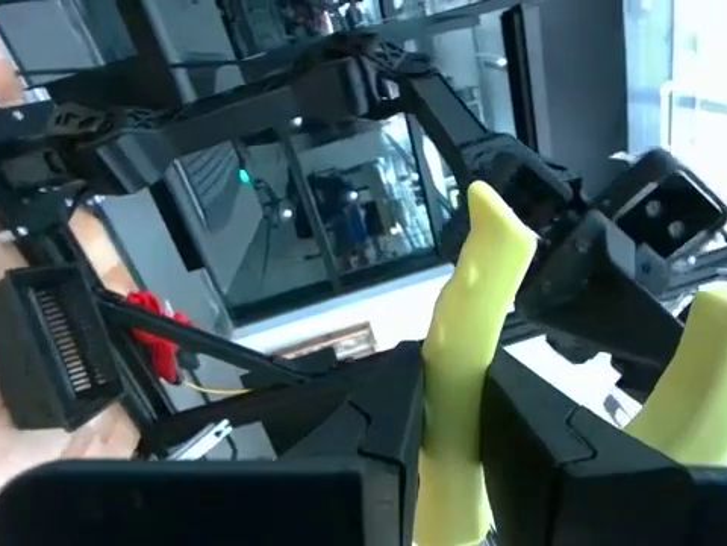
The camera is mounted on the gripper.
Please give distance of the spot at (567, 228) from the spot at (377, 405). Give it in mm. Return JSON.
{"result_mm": 183}
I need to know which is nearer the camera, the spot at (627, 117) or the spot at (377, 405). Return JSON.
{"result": "spot at (377, 405)"}
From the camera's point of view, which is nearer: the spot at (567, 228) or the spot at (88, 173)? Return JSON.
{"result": "spot at (567, 228)"}
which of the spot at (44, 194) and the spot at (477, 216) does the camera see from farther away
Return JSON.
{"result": "spot at (44, 194)"}
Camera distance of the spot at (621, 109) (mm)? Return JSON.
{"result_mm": 3208}
